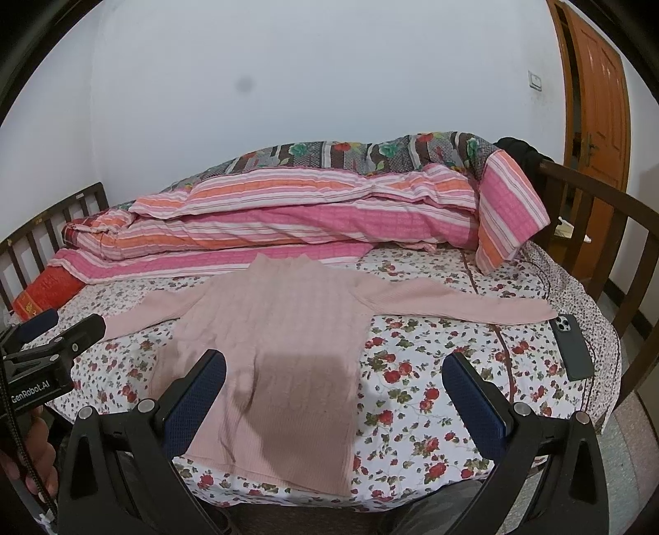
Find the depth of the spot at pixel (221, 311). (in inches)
Close to 19.0in.

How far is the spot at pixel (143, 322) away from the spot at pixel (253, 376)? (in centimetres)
They're about 33.8cm apart.

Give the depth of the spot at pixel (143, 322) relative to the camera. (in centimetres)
Roughly 44.1cm.

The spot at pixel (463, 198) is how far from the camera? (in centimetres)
The spot at pixel (463, 198) sits about 58.2cm away.

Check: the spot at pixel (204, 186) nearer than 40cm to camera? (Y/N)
N

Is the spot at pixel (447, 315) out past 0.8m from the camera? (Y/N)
N

